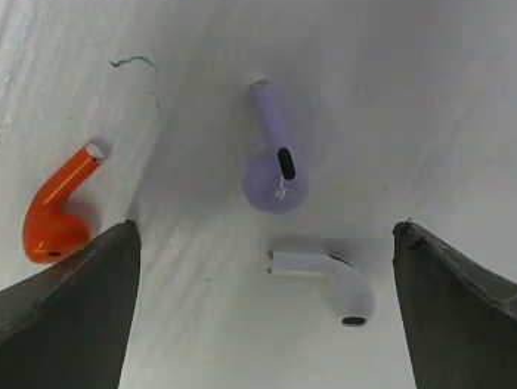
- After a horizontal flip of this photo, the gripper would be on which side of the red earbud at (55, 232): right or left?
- Left
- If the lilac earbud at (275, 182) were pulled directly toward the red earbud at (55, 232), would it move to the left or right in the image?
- Left
